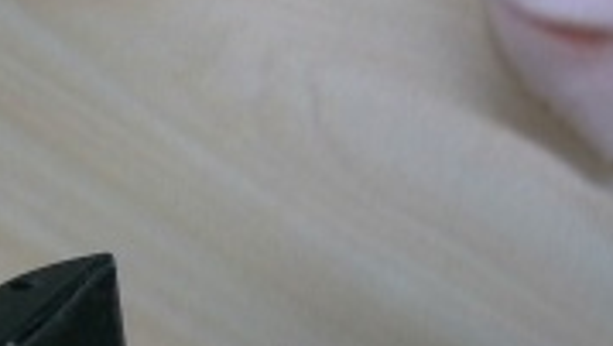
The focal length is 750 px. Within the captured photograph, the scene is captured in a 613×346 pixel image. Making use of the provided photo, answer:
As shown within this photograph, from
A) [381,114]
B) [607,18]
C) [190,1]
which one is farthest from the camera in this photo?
[190,1]

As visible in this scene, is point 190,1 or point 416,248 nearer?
point 416,248

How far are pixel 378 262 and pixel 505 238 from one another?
0.091 ft

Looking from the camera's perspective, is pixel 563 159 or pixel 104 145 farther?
pixel 104 145

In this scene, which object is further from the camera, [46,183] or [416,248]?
[46,183]

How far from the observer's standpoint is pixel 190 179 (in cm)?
17.9

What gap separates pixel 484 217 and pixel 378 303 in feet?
0.096

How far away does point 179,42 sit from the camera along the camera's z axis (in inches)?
7.70

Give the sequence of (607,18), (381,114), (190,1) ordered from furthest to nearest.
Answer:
(190,1) > (381,114) > (607,18)

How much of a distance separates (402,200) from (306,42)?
49mm

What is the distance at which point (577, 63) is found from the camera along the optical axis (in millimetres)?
146

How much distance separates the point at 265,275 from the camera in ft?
0.541

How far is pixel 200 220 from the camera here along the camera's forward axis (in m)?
0.174

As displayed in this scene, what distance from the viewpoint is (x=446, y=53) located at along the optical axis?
17.6 centimetres

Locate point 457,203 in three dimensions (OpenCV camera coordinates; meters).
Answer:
(0.033, 0.007, 0.160)

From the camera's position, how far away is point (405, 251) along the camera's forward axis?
0.159 meters

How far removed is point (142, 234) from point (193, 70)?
4.3 cm

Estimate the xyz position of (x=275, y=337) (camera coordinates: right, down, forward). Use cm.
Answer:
(-0.6, 3.5, 15.9)

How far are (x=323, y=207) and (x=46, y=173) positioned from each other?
0.226 feet

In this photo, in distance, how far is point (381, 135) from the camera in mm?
172

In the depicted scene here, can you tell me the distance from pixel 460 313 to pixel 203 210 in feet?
0.207

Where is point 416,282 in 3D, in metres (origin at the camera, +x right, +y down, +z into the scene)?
(0.023, 0.023, 0.156)

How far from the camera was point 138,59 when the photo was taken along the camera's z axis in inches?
7.74
